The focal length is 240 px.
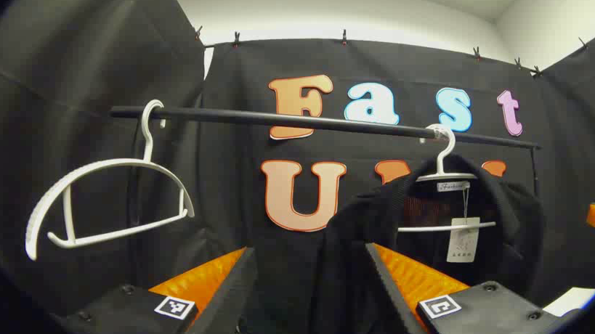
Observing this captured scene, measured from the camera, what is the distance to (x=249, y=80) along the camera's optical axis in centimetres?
101.9

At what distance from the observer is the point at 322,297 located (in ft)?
1.225

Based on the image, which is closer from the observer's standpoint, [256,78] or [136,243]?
[136,243]

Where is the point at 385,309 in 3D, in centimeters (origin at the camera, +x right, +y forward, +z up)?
(3.9, 8.5, -7.9)

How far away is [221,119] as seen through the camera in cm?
29.1

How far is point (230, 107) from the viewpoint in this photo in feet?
3.204

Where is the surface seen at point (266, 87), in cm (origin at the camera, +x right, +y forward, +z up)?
(-14.3, 99.7, 40.9)

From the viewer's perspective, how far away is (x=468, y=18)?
61.69 inches

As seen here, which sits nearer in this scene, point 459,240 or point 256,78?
point 459,240

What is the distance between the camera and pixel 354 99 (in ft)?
3.072

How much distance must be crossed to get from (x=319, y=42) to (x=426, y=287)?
1271mm

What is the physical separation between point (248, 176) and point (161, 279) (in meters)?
0.589

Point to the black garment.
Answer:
(369, 252)

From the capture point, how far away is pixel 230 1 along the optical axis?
1.609 metres

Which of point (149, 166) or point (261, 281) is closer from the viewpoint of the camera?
point (149, 166)

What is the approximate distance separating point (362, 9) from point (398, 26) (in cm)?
39.8

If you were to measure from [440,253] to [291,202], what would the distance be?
62.0 centimetres

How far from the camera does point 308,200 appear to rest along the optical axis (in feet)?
2.833
